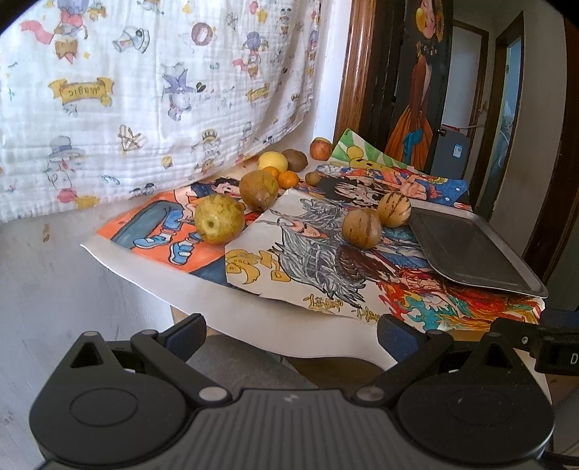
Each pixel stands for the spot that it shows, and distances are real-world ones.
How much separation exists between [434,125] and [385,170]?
3.154 ft

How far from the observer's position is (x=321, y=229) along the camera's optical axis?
0.331m

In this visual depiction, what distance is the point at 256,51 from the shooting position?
1.140 feet

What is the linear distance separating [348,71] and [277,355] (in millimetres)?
810

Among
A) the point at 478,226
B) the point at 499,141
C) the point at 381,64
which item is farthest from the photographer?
the point at 499,141

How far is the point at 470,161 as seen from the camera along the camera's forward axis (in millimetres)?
2041

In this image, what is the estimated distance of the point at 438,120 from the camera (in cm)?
131.0

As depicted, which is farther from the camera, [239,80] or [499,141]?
[499,141]

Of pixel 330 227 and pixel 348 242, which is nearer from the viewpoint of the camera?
pixel 348 242

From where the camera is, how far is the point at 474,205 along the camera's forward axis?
2111 millimetres

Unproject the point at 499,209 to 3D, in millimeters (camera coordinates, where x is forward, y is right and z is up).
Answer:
(1353, 1353, 267)

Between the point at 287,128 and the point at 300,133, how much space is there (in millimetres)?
159

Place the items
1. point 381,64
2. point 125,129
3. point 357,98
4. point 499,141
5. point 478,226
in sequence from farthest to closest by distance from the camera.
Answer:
point 499,141 > point 381,64 > point 357,98 > point 478,226 > point 125,129

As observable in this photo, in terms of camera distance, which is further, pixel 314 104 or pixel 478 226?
pixel 314 104

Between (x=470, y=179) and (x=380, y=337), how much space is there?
2.661 meters

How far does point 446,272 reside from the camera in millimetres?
260

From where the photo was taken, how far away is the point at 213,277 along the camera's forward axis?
0.222 meters

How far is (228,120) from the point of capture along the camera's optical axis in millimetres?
363

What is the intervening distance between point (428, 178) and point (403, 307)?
45.9 centimetres

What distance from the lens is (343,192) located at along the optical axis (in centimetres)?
48.4

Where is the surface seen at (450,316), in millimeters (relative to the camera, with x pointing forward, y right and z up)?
(208, 143, -60)

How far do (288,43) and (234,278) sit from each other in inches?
18.62

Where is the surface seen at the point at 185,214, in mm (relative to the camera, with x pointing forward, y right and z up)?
(312, -132, 44)
